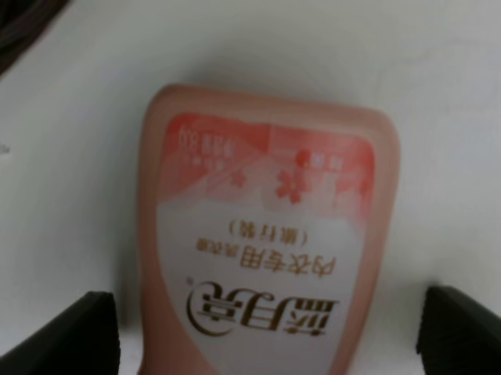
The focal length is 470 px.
The arm's lateral step to align the jaws with the bottle at 267,193 is 0.1 centimeters left.
In the end effector frame, the vertical misalignment between the approach axis and the bottle at 267,193 is 4.1 centimeters up.
